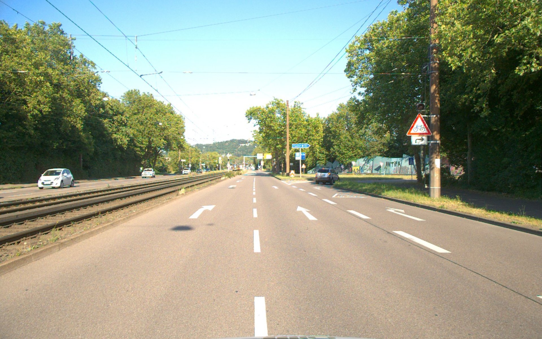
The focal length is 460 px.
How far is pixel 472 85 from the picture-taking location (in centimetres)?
2575

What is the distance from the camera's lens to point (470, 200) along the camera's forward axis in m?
21.8

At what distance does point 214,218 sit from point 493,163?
777 inches

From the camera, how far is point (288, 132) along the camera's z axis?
72.3m

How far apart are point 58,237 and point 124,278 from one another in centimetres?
419

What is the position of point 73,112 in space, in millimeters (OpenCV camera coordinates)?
(-24195, -6201, 54669)

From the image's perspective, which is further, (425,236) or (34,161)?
(34,161)

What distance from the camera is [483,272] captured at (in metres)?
6.91

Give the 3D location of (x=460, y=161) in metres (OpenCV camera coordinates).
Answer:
(14.16, -0.37, 34.86)

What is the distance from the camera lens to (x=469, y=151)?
105ft

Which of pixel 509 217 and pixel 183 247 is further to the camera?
pixel 509 217

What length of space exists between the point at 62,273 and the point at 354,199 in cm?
1773

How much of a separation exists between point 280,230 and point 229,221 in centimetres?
226

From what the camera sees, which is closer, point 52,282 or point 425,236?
point 52,282

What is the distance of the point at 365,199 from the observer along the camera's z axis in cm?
2296

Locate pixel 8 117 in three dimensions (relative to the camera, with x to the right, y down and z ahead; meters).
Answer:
(-28.24, -4.99, 48.13)

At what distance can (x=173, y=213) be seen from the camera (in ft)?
49.3

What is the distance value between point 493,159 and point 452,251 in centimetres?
2056

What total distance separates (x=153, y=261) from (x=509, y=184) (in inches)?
907

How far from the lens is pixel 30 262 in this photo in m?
7.10

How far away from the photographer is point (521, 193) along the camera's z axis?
76.7ft

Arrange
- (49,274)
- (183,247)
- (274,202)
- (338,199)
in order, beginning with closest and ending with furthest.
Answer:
(49,274) < (183,247) < (274,202) < (338,199)

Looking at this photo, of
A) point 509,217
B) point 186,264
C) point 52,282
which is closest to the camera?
point 52,282
